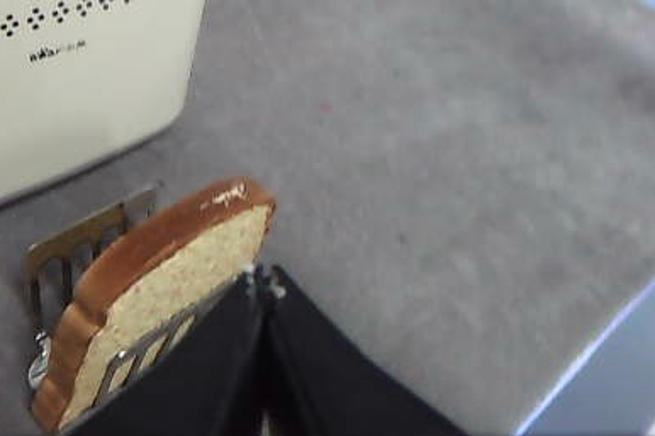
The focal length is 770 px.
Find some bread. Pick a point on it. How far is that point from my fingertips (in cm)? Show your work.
Where the fingertips would meet: at (263, 292), depth: about 13.3 cm
Bread: at (195, 245), depth: about 31.0 cm
Forward = object depth - fingertip depth = 31.0 - 13.3 = 17.7 cm
Right of the fingertips: about -2.7 cm
Down from the fingertips: about 1.7 cm
Straight-line distance = sqrt(forward^2 + right^2 + down^2) = sqrt(17.7^2 + (-2.7)^2 + 1.7^2) = 18.0 cm
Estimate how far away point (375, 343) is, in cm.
45.6
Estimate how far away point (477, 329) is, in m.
0.480
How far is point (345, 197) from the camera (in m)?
0.539
